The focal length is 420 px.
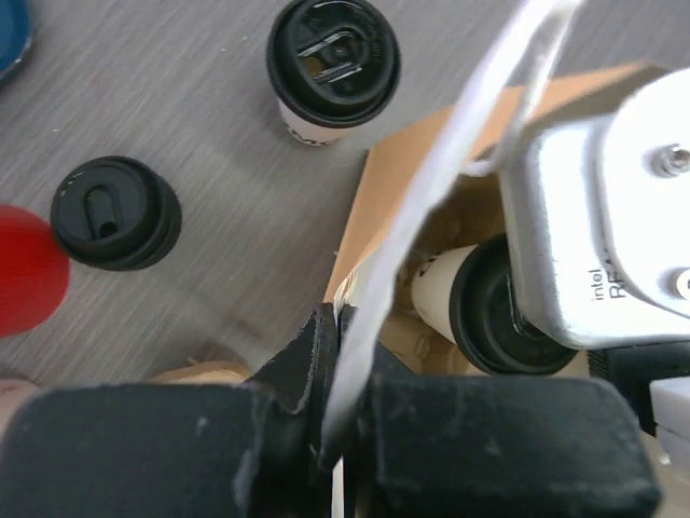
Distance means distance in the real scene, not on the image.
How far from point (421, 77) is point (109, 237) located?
306 millimetres

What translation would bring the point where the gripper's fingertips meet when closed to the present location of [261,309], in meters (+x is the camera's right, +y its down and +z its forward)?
(-0.072, 0.024, 0.227)

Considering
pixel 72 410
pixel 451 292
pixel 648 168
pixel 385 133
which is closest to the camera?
pixel 72 410

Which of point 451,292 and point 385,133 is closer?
point 451,292

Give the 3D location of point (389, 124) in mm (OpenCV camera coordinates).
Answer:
(41, -128, 397)

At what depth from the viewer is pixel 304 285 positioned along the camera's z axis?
0.383 meters

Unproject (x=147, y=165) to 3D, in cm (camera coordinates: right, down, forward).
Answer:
(-16.8, -8.1, 35.5)

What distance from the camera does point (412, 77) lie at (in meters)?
0.400

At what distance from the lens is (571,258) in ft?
0.241

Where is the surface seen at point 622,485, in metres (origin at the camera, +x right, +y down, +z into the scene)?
(0.020, 0.016, 0.030)

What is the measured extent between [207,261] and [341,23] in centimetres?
21.6

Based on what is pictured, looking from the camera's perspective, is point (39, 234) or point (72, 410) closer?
point (72, 410)

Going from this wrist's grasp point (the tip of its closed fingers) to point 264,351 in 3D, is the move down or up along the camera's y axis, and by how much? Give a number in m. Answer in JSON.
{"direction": "down", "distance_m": 0.062}

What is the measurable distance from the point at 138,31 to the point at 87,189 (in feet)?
0.482

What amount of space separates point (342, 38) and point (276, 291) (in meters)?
0.211

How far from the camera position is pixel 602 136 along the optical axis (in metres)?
0.071

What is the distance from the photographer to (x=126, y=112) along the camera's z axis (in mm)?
352

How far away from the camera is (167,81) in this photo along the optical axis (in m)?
0.358

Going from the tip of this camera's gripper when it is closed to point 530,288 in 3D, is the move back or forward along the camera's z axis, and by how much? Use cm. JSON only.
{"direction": "back", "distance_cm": 6.4}

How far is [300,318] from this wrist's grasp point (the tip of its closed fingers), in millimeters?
239

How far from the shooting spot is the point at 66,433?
0.105 feet

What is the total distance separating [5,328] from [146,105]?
20.1cm

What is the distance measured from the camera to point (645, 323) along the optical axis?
0.228 ft

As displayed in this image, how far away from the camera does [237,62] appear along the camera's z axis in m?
0.369

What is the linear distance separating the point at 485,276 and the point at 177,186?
0.870 ft

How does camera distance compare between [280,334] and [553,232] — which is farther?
[280,334]

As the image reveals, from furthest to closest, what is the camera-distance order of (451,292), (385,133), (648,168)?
1. (385,133)
2. (451,292)
3. (648,168)
